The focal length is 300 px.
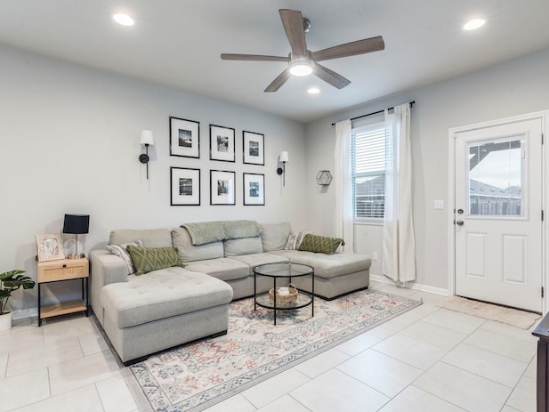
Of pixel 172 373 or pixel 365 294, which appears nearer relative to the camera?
pixel 172 373

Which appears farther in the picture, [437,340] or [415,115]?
[415,115]

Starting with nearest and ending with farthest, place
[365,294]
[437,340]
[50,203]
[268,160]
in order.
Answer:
[437,340], [50,203], [365,294], [268,160]

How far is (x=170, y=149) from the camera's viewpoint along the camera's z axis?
3.98 m

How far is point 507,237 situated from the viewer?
3317mm

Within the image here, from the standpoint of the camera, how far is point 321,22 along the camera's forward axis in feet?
8.24

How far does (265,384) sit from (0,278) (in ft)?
8.30

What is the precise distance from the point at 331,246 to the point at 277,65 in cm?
239

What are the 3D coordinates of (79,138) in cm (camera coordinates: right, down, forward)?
(-218, -76, 334)

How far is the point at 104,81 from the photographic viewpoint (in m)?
3.48

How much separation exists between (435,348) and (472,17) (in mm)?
2724

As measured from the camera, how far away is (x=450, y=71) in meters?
3.49

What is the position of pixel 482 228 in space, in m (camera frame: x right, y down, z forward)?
(2.44, 0.26, 3.50)

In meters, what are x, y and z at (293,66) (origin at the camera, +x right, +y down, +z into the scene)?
(0.16, -1.17, 2.50)

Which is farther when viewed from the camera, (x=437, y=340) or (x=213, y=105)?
(x=213, y=105)

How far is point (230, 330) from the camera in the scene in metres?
2.73

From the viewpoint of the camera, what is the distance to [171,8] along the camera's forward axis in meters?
2.35

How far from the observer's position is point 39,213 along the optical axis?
3.10 m

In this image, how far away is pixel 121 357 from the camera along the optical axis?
2142 millimetres

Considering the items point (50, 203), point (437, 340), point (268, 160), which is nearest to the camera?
point (437, 340)

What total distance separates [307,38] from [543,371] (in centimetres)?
280

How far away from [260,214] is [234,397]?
3.32m

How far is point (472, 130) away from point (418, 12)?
1.81 meters
